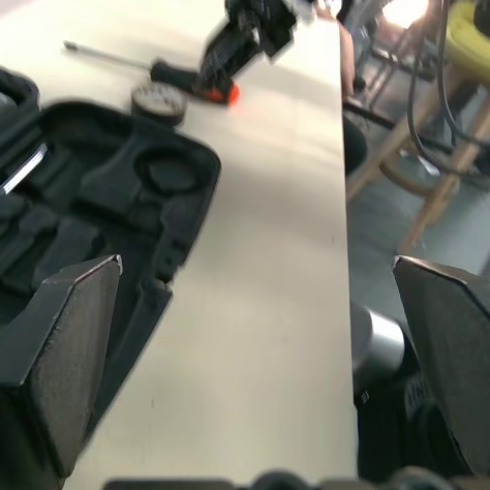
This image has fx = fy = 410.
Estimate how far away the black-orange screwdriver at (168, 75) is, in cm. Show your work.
Real span ≈ 16.9 cm
Edges: (64, 46), (238, 96)
Apparent span = sqrt((238 - 64)^2 + (96 - 46)^2) = 181 px
Distance from the camera = focal length * real span / apparent span = 410 * 16.9 / 181 = 38.3 cm
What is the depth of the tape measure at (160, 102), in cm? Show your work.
Real span ≈ 4.7 cm
Edges: (131, 93), (186, 110)
Apparent span = sqrt((186 - 131)^2 + (110 - 93)^2) = 58 px
Distance from the camera = focal length * real span / apparent span = 410 * 4.7 / 58 = 33.2 cm
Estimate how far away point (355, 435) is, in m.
0.205
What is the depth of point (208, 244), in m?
0.261
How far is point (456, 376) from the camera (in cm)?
7.7
